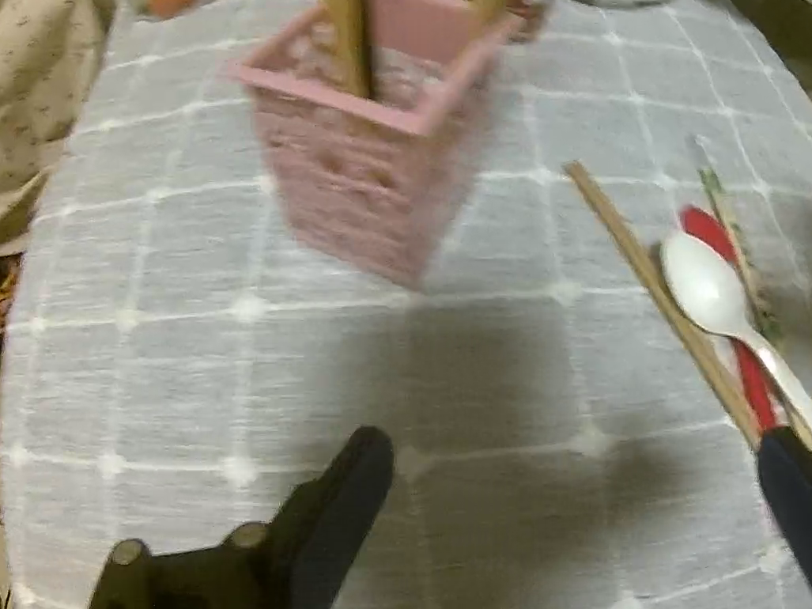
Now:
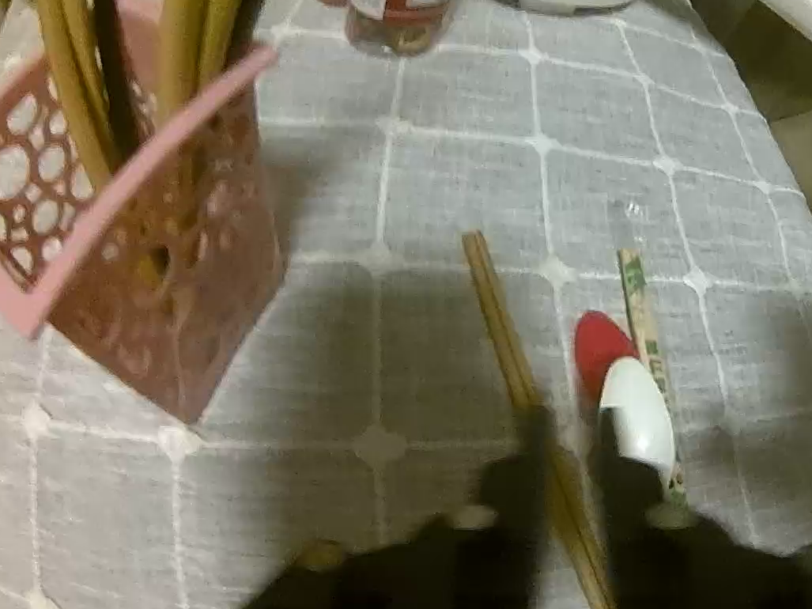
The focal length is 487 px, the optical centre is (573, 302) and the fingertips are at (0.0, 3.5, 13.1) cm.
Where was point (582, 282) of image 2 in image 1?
[683, 188]
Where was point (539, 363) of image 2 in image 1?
[661, 237]
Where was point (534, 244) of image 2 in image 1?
[646, 164]
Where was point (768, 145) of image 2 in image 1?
[801, 97]
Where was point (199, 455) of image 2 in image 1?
[425, 307]
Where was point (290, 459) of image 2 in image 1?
[502, 304]
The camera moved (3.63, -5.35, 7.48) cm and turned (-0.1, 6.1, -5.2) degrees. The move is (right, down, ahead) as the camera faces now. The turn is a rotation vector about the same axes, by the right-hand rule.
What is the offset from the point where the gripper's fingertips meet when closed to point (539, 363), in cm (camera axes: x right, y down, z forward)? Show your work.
Same point in image 1: (661, 237)
Lens distortion: small
With the camera's turn undone = (661, 237) rotated by (0.1, -6.1, 5.2) degrees = (614, 243)
Shift in y = 243 - 363 = -120 px
Pixels from centre = 243 - 302 = -59 px
Depth = (focal length · move down - pixels from centre · move ahead) / shift = (487 · (-5.35) - (-59) · 7.48) / (-120) = (-2605.45 - (-441.32)) / (-120) = -2164.13 / (-120) = 18.0 cm
Right of the camera = (x - centre x) · depth / focal length = (539 - 573) · 18.0 / 487 = -1.3 cm
Down from the camera = (y - centre y) · depth / focal length = (363 - 302) · 18.0 / 487 = 2.3 cm
From the fingertips = (right, down, depth) - fingertips = (-1.3, 2.3, 18.0) - (0.0, 3.5, 13.1) = (-1.3, -1.2, 4.9) cm
If I closed now, would that point be between the fingertips? no
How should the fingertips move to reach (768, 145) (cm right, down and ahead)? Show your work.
Same point in image 1: (801, 97)
Lens distortion: too large to triangulate
Depth by eye ≈ 30.4 cm
Right of the camera ≈ 13.5 cm
Down from the camera ≈ -10.8 cm
From the fingertips = (right, down, depth) - fingertips = (13.5, -10.8, 30.4) - (0.0, 3.5, 13.1) = (13.5, -14.3, 17.3) cm
If I closed now, would that point be between the fingertips? no
